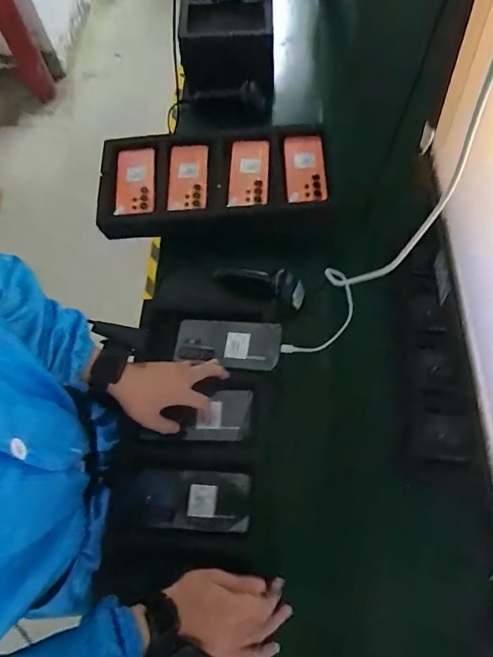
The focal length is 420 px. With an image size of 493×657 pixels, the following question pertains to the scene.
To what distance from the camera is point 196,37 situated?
101.8 centimetres

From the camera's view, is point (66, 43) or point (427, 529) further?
point (66, 43)

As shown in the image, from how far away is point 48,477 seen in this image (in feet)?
1.27

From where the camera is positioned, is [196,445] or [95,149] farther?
[95,149]

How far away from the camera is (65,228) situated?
6.541 feet

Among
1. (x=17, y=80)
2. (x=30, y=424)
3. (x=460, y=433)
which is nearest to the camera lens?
(x=30, y=424)

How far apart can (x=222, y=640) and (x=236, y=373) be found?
1.094 feet

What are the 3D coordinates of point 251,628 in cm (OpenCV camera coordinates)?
(0.6, 34.9, 48.4)

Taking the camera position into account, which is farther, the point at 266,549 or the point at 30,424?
the point at 266,549

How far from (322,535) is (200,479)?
0.617ft

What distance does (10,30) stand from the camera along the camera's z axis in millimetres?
1764

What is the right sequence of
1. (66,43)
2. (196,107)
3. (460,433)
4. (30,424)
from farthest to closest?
(66,43) → (196,107) → (460,433) → (30,424)

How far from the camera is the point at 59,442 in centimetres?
42.7

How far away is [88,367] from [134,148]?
22.91 inches

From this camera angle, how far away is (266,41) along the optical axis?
100.8 cm

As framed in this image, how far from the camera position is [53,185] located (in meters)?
1.95

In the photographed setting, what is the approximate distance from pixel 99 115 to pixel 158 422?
6.189 ft

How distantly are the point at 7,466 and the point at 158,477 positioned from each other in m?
0.29

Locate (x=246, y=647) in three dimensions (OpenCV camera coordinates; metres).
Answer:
(0.000, 0.375, 0.489)

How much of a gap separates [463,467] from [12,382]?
68.2 cm

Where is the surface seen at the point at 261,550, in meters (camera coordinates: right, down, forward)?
(0.021, 0.308, 0.579)

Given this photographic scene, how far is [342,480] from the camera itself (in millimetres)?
620

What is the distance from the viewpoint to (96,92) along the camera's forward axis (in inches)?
80.39
